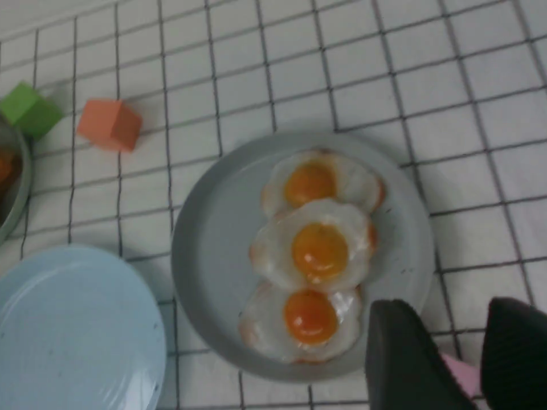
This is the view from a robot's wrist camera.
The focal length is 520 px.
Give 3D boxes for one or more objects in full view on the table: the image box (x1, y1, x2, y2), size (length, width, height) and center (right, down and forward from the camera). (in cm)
1. gray plate: [172, 134, 434, 383], [17.6, 17.4, 1.6], [1.3, 2.9, 36.6] cm
2. orange block: [76, 99, 142, 152], [3.9, 3.7, 3.3], [-13.8, -6.5, 43.9] cm

